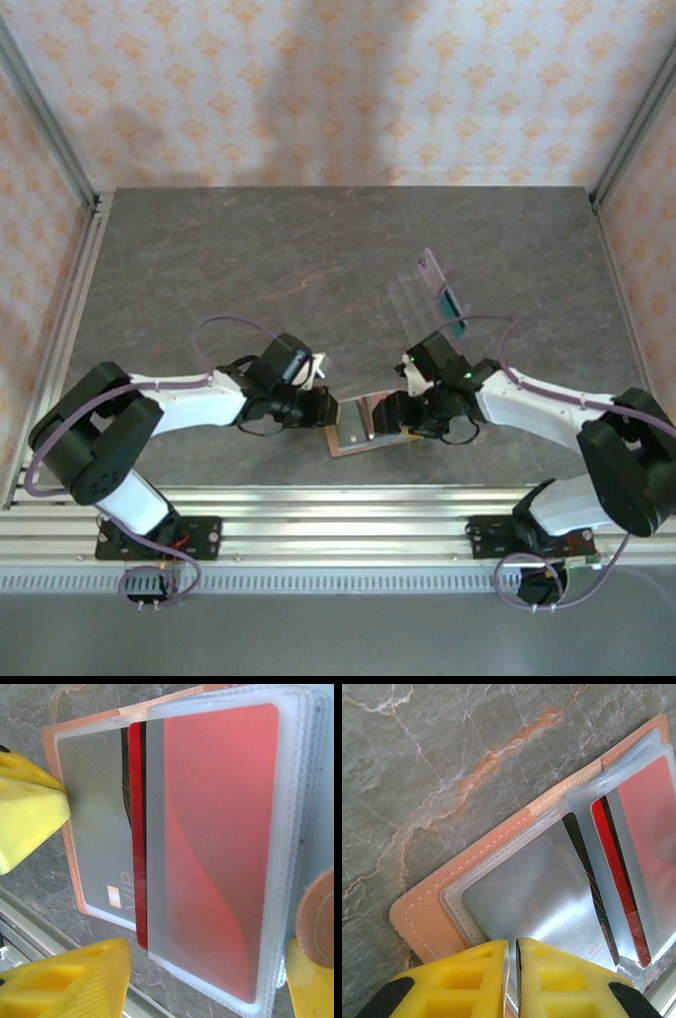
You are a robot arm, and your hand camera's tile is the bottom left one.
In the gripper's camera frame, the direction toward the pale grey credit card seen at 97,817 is up.
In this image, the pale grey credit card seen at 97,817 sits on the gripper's left.
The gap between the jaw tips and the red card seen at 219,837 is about 1.6in.
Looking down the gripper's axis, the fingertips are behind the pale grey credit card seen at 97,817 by 1.9in.
